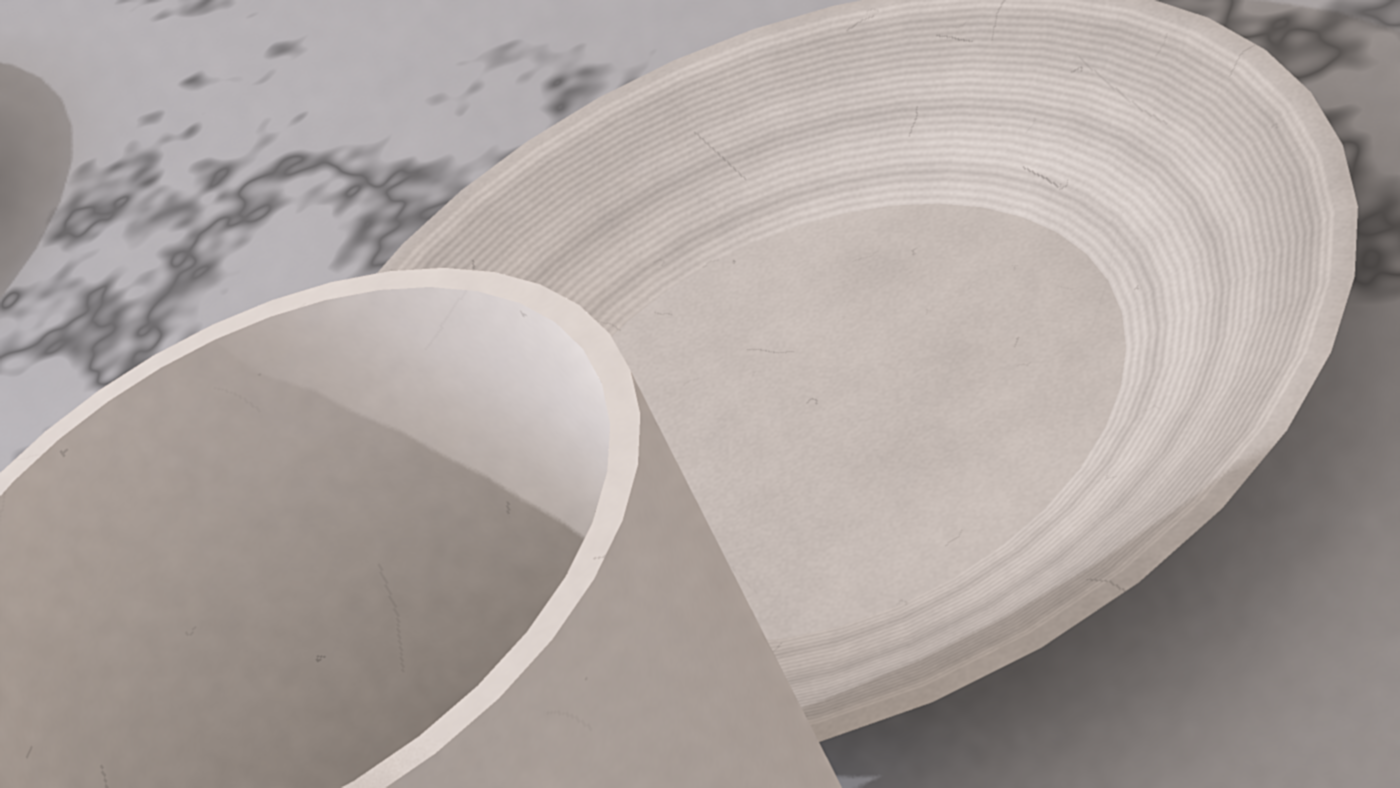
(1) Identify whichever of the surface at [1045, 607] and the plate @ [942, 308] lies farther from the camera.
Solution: plate @ [942, 308]
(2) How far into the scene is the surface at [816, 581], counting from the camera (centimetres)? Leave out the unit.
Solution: 36.7
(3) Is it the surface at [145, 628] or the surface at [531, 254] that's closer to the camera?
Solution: surface at [145, 628]
